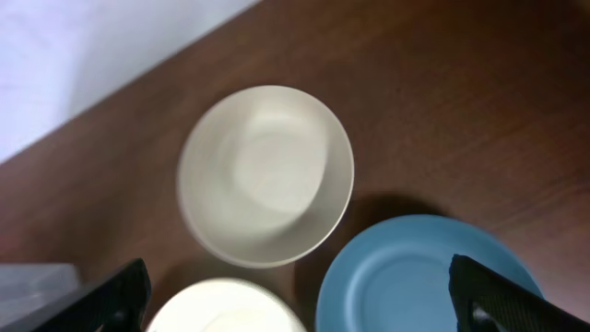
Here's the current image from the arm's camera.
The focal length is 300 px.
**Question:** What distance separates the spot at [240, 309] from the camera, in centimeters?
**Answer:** I'd say 35.7 centimeters.

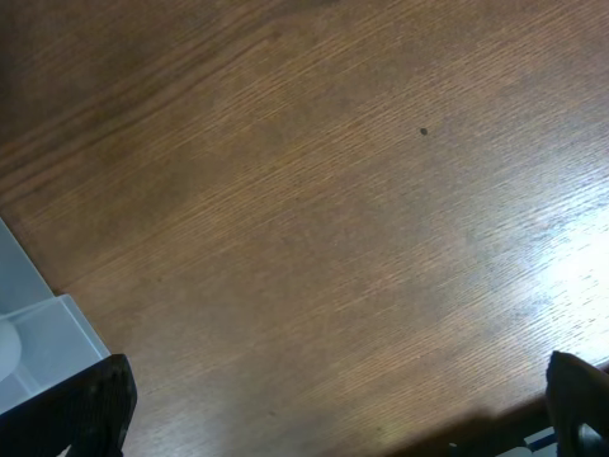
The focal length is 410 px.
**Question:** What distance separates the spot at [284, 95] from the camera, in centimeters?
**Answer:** I'd say 27.1 centimeters.

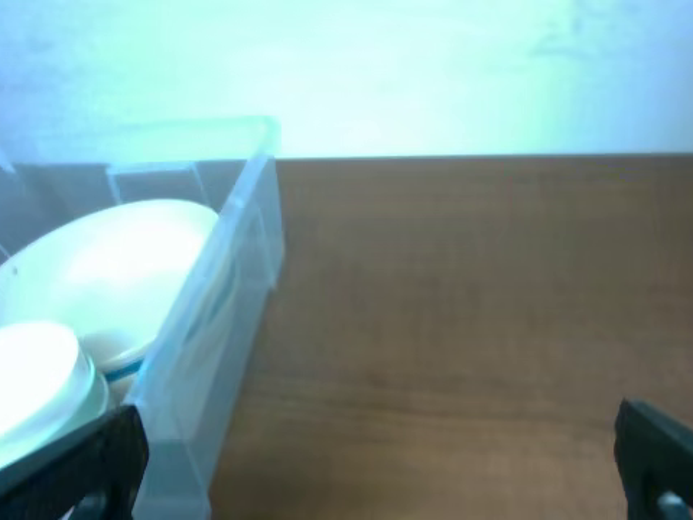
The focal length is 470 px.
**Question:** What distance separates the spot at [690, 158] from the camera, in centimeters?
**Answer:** I'd say 56.7 centimeters.

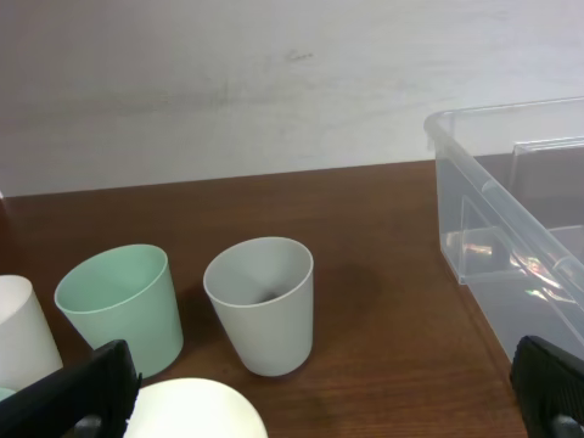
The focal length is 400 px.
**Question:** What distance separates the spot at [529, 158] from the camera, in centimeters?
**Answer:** I'd say 36.4 centimeters.

